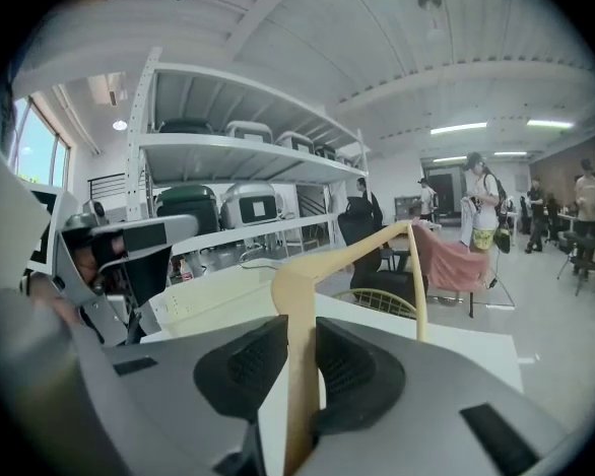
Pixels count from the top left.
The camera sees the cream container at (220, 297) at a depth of 48cm.
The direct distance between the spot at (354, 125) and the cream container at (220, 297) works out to 376cm.
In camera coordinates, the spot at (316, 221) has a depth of 99cm.
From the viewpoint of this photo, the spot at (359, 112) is 227cm away.
